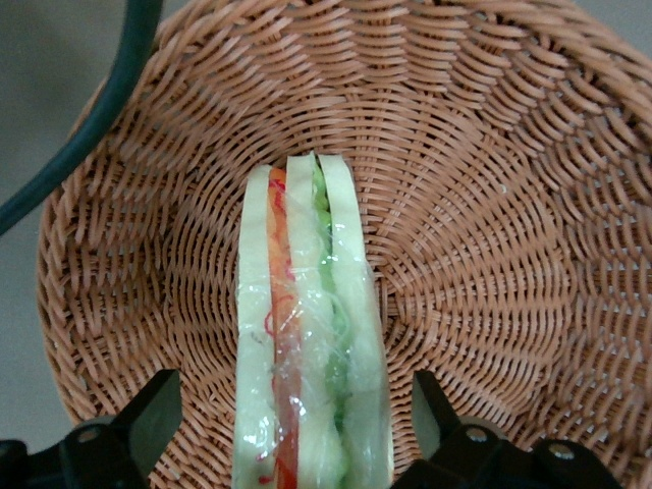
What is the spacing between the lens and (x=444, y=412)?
4.57 inches

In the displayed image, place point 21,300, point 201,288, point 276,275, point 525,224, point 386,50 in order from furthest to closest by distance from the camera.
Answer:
point 21,300 > point 201,288 > point 525,224 > point 386,50 > point 276,275

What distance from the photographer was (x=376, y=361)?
0.133 m

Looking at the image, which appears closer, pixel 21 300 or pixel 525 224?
pixel 525 224

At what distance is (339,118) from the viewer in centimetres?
19.3

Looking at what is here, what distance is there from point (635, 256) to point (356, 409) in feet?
0.449

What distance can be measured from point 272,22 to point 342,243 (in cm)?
9.3

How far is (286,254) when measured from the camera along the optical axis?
14.9 cm

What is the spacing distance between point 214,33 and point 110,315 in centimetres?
14.4

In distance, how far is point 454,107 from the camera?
0.611ft

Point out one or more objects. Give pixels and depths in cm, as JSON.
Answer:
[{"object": "sandwich", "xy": [311, 346], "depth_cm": 13.0}, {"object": "basket weave", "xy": [489, 234], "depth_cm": 19.2}]

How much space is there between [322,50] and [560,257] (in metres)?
0.149

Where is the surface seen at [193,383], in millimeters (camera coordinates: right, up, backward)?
(-80, -79, -231)

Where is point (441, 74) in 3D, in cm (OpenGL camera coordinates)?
(5.0, 7.8, -17.4)

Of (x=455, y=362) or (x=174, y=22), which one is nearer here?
(x=174, y=22)

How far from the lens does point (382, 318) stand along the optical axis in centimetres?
20.4

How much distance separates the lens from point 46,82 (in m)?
0.218

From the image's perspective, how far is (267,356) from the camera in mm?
130
